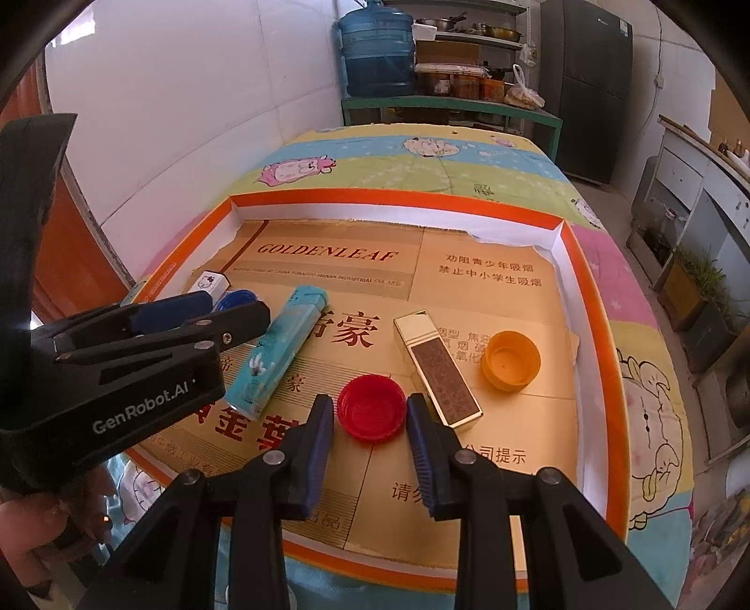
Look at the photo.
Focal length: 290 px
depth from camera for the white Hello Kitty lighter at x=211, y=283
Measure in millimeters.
From where the picture was taken, the white Hello Kitty lighter at x=211, y=283 is about 180 mm away.
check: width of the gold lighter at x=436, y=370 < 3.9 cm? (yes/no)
yes
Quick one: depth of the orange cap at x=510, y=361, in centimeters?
The orange cap at x=510, y=361 appears at a camera distance of 13.4 cm.
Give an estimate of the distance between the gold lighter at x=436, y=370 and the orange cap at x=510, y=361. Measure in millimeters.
From the gold lighter at x=436, y=370 to the orange cap at x=510, y=361 it is 44 mm.
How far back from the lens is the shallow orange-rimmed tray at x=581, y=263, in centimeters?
The depth of the shallow orange-rimmed tray at x=581, y=263 is 14.7 cm.
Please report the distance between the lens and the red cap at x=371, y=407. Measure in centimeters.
The distance between the lens and the red cap at x=371, y=407 is 12.6 cm.
